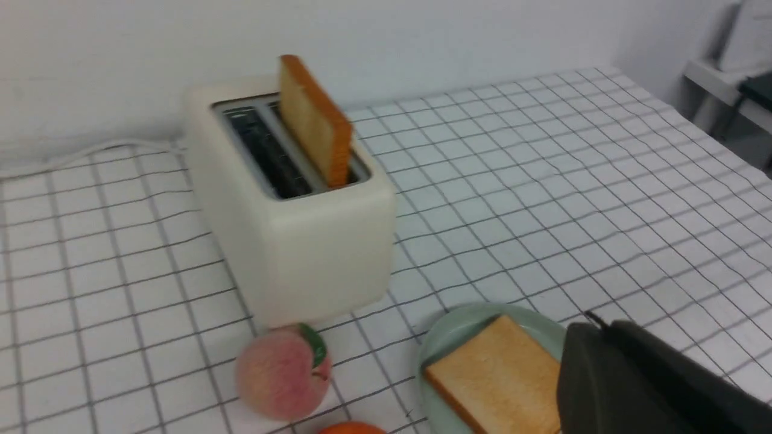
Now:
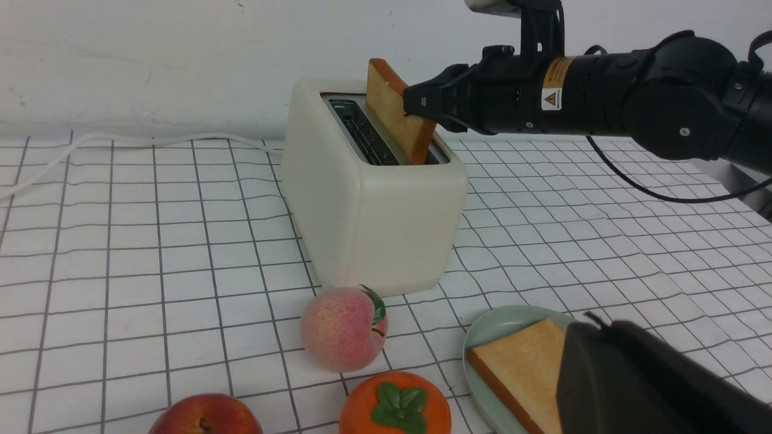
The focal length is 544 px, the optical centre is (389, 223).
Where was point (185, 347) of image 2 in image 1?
[115, 415]
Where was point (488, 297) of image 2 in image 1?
[440, 296]
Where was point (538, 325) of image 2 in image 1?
[495, 325]
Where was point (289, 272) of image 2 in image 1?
[219, 303]
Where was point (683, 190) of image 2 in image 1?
[635, 123]
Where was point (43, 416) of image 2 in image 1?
out of view
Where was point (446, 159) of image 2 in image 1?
[367, 173]
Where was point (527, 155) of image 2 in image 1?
[469, 107]
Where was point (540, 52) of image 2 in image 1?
moved
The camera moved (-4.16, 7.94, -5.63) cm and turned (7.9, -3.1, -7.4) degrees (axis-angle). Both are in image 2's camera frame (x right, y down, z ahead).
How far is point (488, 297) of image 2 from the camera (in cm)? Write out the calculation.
Same point in image 1: (440, 296)
Lens distortion: small
Corrected for the turn = (440, 296) rotated by (-7.9, 3.1, 7.4) degrees = (457, 383)
Shift in y = 383 - 297 = 86 px
Pixels from centre = 383 - 223 = 160 px
Depth = (focal length * move down - pixels from centre * move ahead) / shift = (544 * 7.94 - 160 * (-5.63)) / 86 = (4319.36 - (-900.8)) / 86 = 5220.16 / 86 = 60.7 cm
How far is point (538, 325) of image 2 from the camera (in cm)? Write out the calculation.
Same point in image 1: (495, 325)
Lens distortion: small
Corrected for the turn = (495, 325) rotated by (-7.9, 3.1, 7.4) degrees = (511, 422)
Shift in y = 422 - 325 = 97 px
Pixels from centre = 422 - 223 = 199 px
Depth = (focal length * move down - pixels from centre * move ahead) / shift = (544 * 7.94 - 199 * (-5.63)) / 97 = (4319.36 - (-1120.37)) / 97 = 5439.73 / 97 = 56.1 cm
